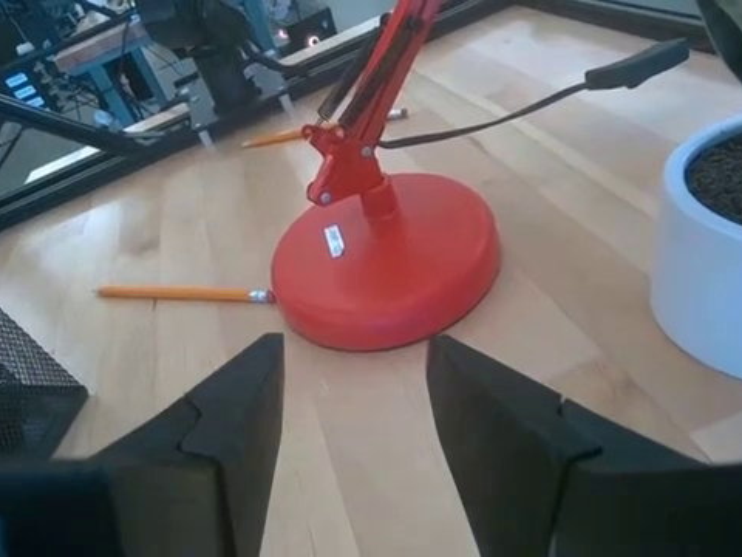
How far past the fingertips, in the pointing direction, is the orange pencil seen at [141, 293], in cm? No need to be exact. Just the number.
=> 28
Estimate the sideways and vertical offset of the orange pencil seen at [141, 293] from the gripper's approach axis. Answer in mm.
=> 153 to the left, 96 down
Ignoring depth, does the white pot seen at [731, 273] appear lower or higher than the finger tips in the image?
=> Higher.
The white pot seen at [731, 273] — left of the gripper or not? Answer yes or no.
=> No.
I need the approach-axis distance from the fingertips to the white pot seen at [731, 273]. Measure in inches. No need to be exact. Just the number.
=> 3
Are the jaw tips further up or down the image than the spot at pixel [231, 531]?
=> Up.
